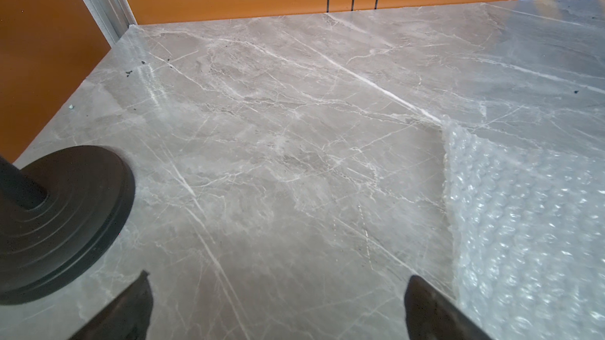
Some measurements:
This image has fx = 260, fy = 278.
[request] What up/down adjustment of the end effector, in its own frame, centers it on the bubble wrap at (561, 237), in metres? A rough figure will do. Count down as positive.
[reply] 0.03
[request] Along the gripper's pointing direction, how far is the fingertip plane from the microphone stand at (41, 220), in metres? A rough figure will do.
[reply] 0.07
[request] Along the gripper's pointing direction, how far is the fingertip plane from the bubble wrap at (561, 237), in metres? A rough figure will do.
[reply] 0.05
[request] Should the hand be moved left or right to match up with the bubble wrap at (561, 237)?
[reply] right
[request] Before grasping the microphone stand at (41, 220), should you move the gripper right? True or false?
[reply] false
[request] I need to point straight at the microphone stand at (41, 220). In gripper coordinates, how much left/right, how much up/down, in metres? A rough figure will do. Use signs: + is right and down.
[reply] (-0.16, 0.03)
